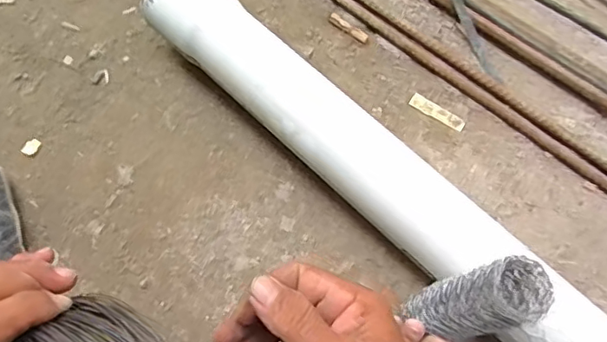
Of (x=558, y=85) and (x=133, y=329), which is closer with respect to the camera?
(x=133, y=329)

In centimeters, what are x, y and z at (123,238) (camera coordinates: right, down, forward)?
(-18.2, 6.8, 56.0)

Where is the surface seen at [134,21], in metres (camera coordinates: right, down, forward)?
(-0.198, -0.176, 0.652)

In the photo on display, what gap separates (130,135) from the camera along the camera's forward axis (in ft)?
1.961

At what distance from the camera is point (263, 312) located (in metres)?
0.274

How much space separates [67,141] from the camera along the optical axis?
601 mm

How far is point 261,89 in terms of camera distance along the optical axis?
0.536m

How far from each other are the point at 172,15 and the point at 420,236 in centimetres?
32.5

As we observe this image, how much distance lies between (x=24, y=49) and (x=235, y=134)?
280 mm

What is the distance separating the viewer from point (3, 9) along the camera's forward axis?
2.202ft

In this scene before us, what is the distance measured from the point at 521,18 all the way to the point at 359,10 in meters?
0.178

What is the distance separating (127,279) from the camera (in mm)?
546

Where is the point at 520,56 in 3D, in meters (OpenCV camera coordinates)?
(0.236, -0.124, 0.601)

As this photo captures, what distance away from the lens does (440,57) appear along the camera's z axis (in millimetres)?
605

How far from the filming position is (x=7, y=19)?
0.665m

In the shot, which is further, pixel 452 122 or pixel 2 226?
pixel 452 122

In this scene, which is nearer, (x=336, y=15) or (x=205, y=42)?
(x=205, y=42)

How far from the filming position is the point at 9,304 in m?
0.263

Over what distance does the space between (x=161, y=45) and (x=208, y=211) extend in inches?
8.30

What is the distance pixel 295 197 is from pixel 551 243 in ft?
0.832

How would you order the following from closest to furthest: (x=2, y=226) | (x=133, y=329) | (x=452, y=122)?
(x=133, y=329) → (x=2, y=226) → (x=452, y=122)

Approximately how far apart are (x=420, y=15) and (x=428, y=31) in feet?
0.078

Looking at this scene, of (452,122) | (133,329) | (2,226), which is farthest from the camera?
(452,122)
